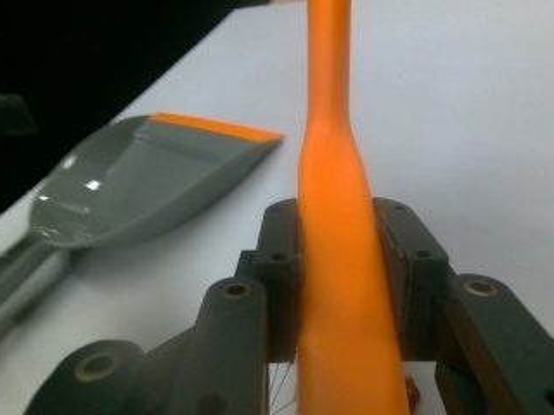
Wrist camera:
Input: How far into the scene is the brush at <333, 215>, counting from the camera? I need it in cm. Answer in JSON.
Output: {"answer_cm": 9.0}
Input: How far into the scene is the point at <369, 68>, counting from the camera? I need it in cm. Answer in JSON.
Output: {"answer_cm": 27.2}
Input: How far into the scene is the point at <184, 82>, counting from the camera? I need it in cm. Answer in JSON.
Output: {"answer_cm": 41.1}
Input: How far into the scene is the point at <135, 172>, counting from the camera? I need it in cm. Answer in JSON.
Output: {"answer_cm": 32.1}
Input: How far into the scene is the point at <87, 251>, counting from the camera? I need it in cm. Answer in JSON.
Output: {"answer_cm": 27.9}
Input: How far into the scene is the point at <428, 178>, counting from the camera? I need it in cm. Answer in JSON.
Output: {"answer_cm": 18.4}
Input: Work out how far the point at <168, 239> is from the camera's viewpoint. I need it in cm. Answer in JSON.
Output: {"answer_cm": 24.7}
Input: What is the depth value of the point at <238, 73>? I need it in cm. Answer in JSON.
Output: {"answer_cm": 36.6}
